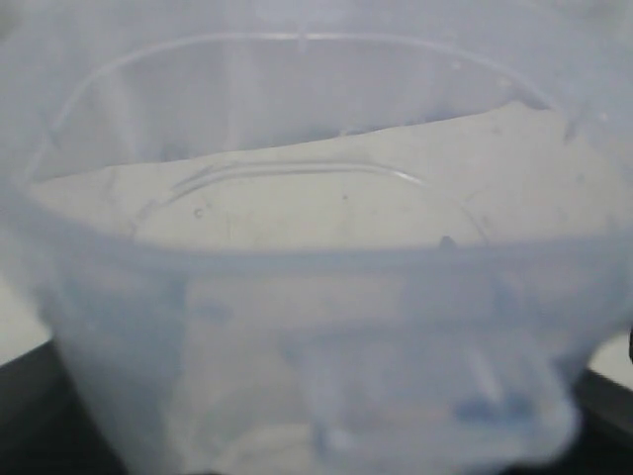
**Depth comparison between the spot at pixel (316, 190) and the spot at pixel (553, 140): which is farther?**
spot at pixel (553, 140)

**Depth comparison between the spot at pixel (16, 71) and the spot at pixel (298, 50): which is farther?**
spot at pixel (298, 50)

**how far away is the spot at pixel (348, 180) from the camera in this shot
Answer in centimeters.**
43

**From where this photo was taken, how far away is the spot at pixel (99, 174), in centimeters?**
42

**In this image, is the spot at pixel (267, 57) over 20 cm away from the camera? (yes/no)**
yes

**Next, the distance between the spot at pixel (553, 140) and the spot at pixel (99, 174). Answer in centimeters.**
46

